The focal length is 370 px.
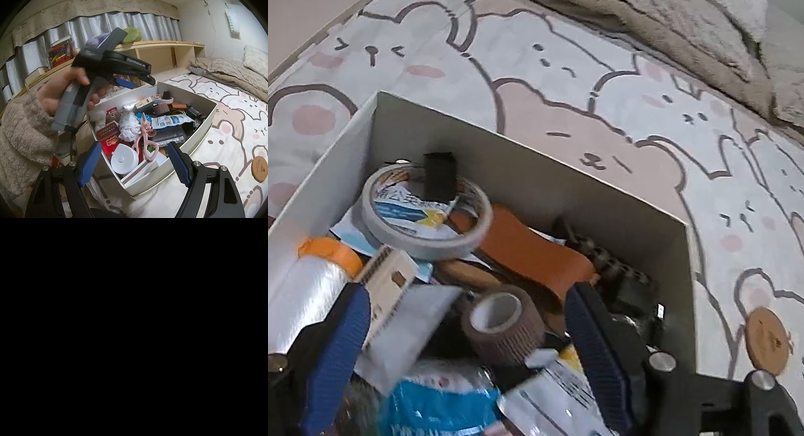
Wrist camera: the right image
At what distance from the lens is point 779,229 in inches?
22.04

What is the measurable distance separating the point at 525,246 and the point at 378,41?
0.369 meters

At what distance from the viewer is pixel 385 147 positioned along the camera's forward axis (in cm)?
25.9

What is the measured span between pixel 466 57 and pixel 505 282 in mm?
385

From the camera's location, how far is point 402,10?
0.485 metres

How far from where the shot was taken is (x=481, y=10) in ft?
1.919

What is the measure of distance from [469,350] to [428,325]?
0.103ft

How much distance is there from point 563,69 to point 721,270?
0.391m

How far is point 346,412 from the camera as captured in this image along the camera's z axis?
5.55 inches

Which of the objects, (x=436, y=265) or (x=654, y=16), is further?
(x=654, y=16)

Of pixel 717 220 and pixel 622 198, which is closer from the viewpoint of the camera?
pixel 622 198

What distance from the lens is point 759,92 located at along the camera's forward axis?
0.817 meters

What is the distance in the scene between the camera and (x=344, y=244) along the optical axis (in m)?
0.198

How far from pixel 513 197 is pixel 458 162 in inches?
1.98

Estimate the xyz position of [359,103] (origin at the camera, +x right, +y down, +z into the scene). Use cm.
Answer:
(-19.1, -12.7, 35.9)

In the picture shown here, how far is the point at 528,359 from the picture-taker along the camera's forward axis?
0.202 metres

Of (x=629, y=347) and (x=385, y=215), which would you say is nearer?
(x=629, y=347)

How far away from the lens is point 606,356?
0.083 meters

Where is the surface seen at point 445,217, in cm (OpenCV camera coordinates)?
(-6.1, 0.0, 24.6)

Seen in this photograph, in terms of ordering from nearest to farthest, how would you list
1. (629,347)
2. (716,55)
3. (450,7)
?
(629,347) → (450,7) → (716,55)

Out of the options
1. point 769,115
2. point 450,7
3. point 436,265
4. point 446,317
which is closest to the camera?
point 446,317

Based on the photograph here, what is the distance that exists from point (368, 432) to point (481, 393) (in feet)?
0.204

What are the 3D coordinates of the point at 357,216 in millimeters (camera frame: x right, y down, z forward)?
(-115, 0, 220)
